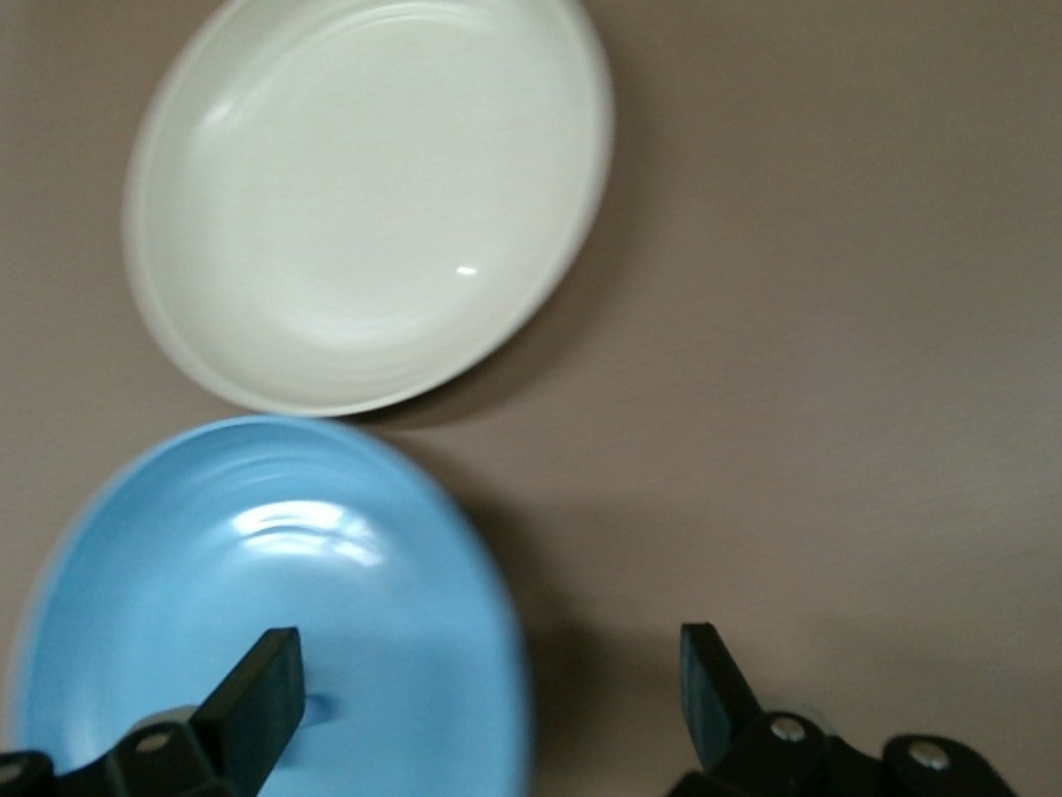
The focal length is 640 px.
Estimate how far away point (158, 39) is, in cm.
33.1
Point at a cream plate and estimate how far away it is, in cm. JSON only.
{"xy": [367, 178], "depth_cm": 27.4}
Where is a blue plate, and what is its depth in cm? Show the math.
Pixel: (256, 523)
Opposite edges: (37, 606), (510, 606)
Size in pixels = 510 - 37 = 473 px
Physical size ≈ 18.0 cm
Distance = focal length × physical size / size in pixels = 640 × 18.0 / 473 = 24.4 cm
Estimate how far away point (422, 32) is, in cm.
27.8
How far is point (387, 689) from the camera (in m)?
0.227
